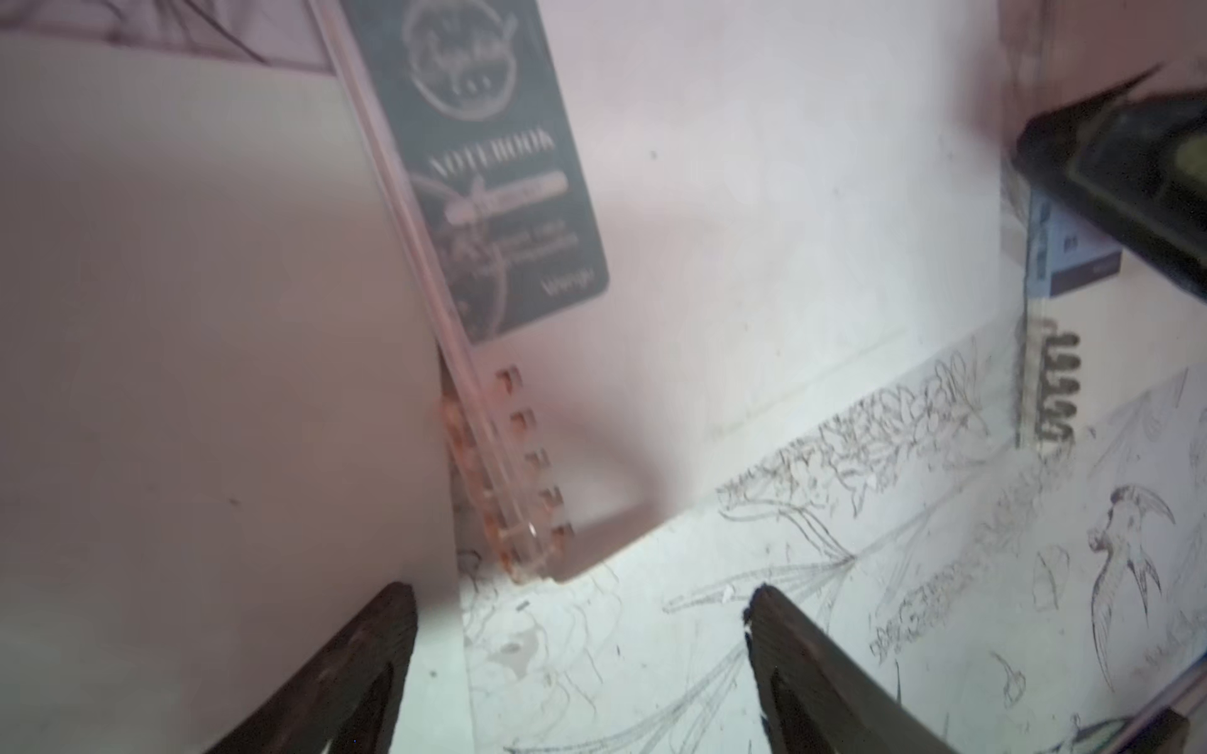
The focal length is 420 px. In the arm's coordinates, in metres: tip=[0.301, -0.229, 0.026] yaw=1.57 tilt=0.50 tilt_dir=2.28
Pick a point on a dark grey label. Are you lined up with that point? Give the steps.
Dark grey label: at (459, 64)
Where the gripper would land: (562, 571)
Gap right in the picture ≈ -0.021 m
Gap up in the picture ≈ 0.106 m
Picture right, in the arm's axes = (cos(yaw), sin(yaw)) = (cos(1.57), sin(1.57)) = (0.001, 1.000)
Picture up, in the arm's axes = (-sin(yaw), cos(yaw)) = (-1.000, 0.001)
Move = gap right × picture right + gap up × picture up = -0.021 × (0.001, 1.000) + 0.106 × (-1.000, 0.001) = (-0.106, -0.021) m
New position = tip + move = (0.301, -0.229) + (-0.106, -0.021) = (0.195, -0.250) m
Distance to move = √((-0.106)² + (-0.021)²) = 0.108 m
Lined up (within 0.02 m)? 0.108 ≥ 0.02, so no
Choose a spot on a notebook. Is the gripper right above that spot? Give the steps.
Notebook: at (693, 192)
Where the gripper would land: (562, 571)
Gap right in the picture ≈ 0.030 m
Gap up in the picture ≈ 0.088 m
Picture right, in the arm's axes = (cos(yaw), sin(yaw)) = (cos(1.57), sin(1.57)) = (0.001, 1.000)
Picture up, in the arm's axes = (-sin(yaw), cos(yaw)) = (-1.000, 0.001)
Move = gap right × picture right + gap up × picture up = 0.030 × (0.001, 1.000) + 0.088 × (-1.000, 0.001) = (-0.088, 0.030) m
New position = tip + move = (0.301, -0.229) + (-0.088, 0.030) = (0.213, -0.199) m
Distance to move = √((-0.088)² + 0.030²) = 0.093 m
Lined up (within 0.02 m)? 0.093 ≥ 0.02, so no
